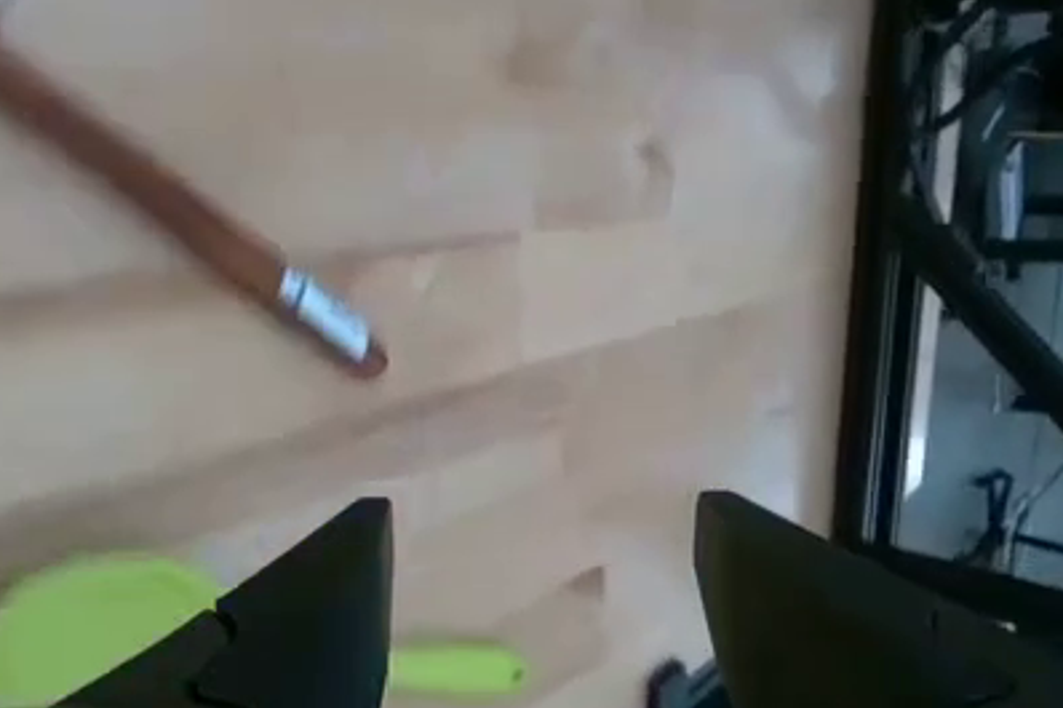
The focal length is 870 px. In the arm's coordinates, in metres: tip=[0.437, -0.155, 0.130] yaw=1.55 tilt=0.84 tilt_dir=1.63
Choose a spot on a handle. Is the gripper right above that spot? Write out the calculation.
Handle: at (105, 150)
Where the gripper would land: (82, 350)
Offset right in the image ≈ 0.010 m
Offset up in the image ≈ 0.042 m
Image right, in the arm's axes = (cos(yaw), sin(yaw)) = (cos(1.55), sin(1.55)) = (0.021, 1.000)
Image up, in the arm's axes = (-sin(yaw), cos(yaw)) = (-1.000, 0.021)
Move = offset right × image right + offset up × image up = 0.010 × (0.021, 1.000) + 0.042 × (-1.000, 0.021) = (-0.042, 0.011) m
Target = tip + move = (0.437, -0.155) + (-0.042, 0.011) = (0.395, -0.144) m
Length of the move = √((-0.042)² + 0.011²) = 0.043 m
Lined up (within 0.02 m)? 0.043 ≥ 0.02, so no
